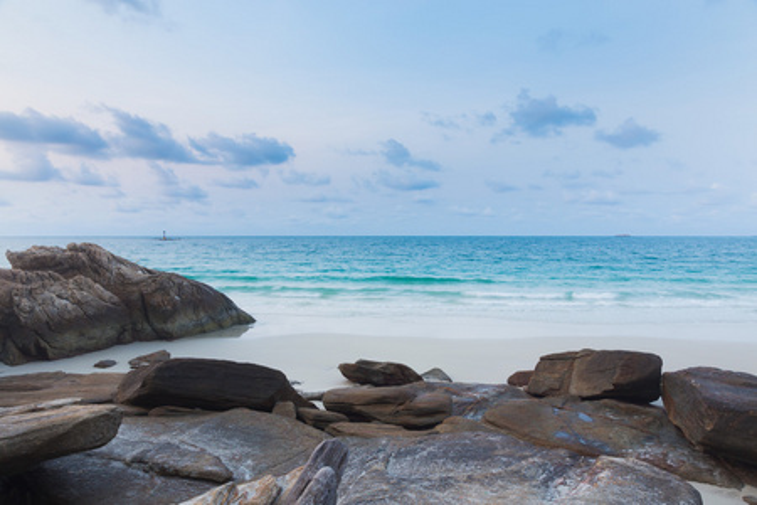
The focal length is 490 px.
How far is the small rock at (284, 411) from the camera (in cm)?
563.5
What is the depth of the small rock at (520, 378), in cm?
767.6
